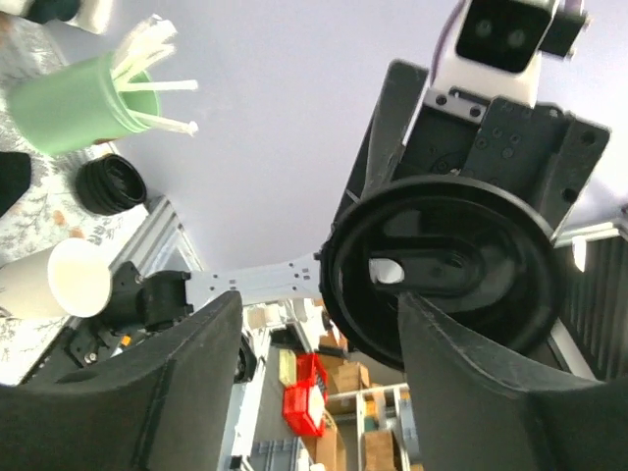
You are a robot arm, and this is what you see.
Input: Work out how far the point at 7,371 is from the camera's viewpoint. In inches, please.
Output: 19.0in.
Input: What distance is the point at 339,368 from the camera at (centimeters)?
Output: 430.0cm.
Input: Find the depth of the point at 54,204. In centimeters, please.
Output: 60.7cm.
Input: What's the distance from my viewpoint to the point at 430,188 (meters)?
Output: 0.138m.
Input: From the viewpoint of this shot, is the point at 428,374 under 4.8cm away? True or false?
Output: False.
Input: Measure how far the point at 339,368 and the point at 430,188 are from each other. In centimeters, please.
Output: 439.0cm.
